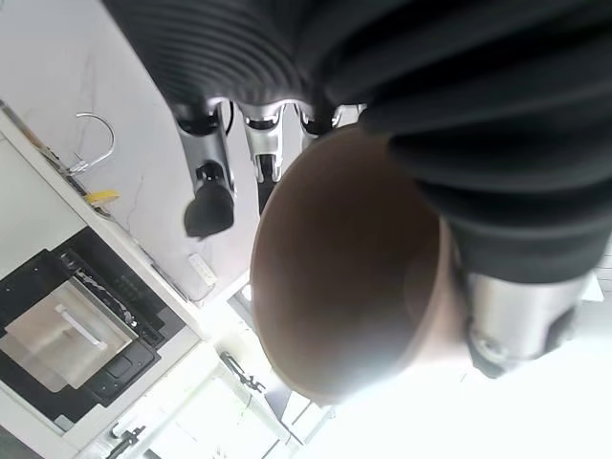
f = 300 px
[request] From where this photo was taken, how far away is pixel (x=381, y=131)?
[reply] Roughly 2.8 in.
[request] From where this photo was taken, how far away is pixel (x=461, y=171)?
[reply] Roughly 2.4 in.
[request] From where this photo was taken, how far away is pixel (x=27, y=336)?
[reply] Roughly 43.4 in.
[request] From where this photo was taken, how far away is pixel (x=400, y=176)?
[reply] Roughly 4.7 in.
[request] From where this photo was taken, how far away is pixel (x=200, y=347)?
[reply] Roughly 53.7 in.
